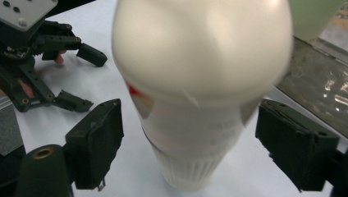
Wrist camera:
Prompt: distance from point 326,97 to point 143,146? I need it in cm. Format: JSON
Response: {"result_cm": 21.0}

Prompt: Could you tell me how far apart point 305,183 and point 90,157 really are? I need it in cm. Format: JSON
Response: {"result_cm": 8.2}

Prompt: From the camera, how far is point 305,183? I need it in cm. Format: JSON
Response: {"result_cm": 6.8}

Prompt: What's the camera-distance offset of point 320,92 beyond point 90,157? I need it in cm. Format: JSON
Response: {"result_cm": 13.1}

Prompt: Less than 38 centimeters from the camera: is that where point 30,97 is? Format: JSON
Response: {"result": true}

Prompt: Tell me how far it is between point 320,92 and point 252,152. I need it in cm. Format: JSON
Response: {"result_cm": 10.1}

Prompt: Depth reading at point 252,152? I need it in cm. Format: JSON
Response: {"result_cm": 19.8}

